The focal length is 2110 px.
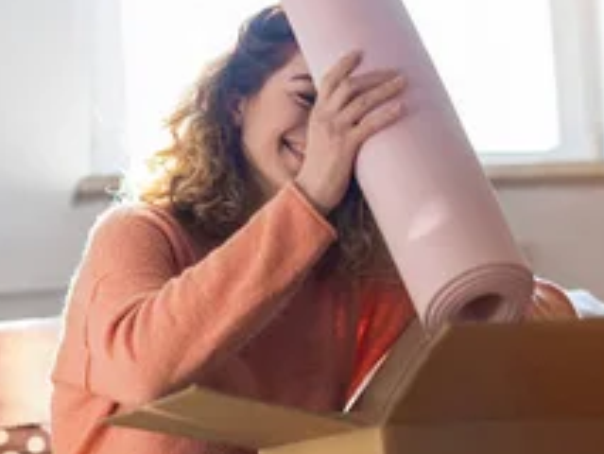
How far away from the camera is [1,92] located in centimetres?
336

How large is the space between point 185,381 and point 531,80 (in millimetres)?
1980

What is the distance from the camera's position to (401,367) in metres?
1.56

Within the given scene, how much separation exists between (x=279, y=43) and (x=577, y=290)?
4.45ft

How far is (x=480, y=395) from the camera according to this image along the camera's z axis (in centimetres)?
153

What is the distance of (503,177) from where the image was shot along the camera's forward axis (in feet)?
11.3

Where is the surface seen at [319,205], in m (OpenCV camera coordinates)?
(0.01, -0.02, 1.80)

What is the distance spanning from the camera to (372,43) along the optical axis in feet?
5.92

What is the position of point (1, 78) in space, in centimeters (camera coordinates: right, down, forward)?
(-48, -24, 337)

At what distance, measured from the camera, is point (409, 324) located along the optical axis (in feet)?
6.51

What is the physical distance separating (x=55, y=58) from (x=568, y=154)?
0.92 m

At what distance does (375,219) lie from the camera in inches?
75.7

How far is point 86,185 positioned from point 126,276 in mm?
1453

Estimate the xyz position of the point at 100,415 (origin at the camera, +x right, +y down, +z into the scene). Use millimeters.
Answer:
(-185, 173, 1939)

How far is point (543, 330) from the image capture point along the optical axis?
149 centimetres

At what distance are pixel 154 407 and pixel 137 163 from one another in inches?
22.8

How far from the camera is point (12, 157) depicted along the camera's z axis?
3348 mm

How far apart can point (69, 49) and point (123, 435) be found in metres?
1.56
